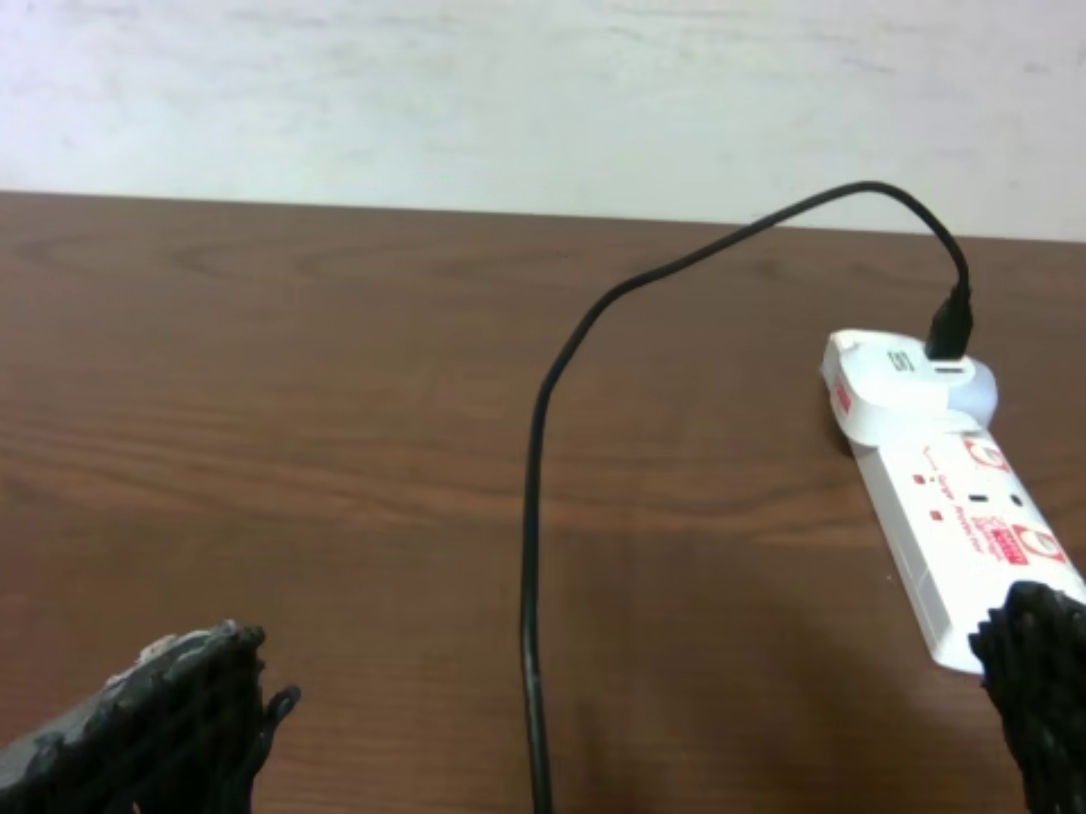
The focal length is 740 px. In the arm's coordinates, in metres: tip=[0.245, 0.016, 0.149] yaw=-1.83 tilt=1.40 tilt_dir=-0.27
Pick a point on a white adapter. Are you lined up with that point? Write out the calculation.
White adapter: at (964, 527)
Going straight down, the gripper lands: below the image
Error right in the image ≈ 0.145 m
Error up in the image ≈ 0.150 m
Image right, in the arm's axes = (cos(yaw), sin(yaw)) = (cos(-1.83), sin(-1.83)) = (-0.256, -0.967)
Image up, in the arm's axes = (-sin(yaw), cos(yaw)) = (0.967, -0.256)
Move = error right × image right + error up × image up = 0.145 × (-0.256, -0.967) + 0.150 × (0.967, -0.256) = (0.108, -0.179) m
Goal = tip + move = (0.245, 0.016) + (0.108, -0.179) = (0.353, -0.163) m
Length of the move = √(0.108² + (-0.179)²) = 0.209 m
Lined up (within 0.02 m)? 0.209 ≥ 0.02, so no
